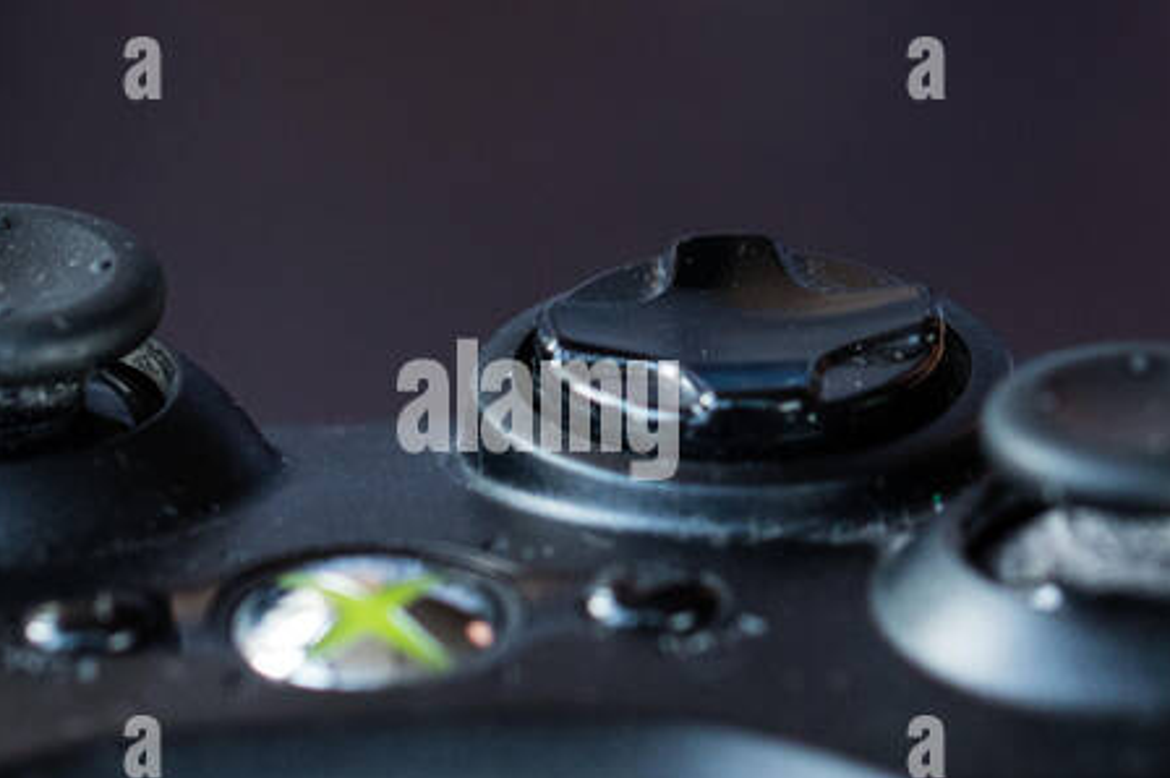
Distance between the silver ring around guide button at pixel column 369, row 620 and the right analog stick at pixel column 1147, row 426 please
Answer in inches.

1.9 in

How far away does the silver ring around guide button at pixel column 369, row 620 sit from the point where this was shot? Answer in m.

0.335 m

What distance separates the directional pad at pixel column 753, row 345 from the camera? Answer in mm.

352 mm

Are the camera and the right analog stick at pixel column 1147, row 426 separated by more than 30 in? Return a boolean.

False

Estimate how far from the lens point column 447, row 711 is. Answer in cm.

32.5 cm

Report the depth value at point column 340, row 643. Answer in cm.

33.2 cm

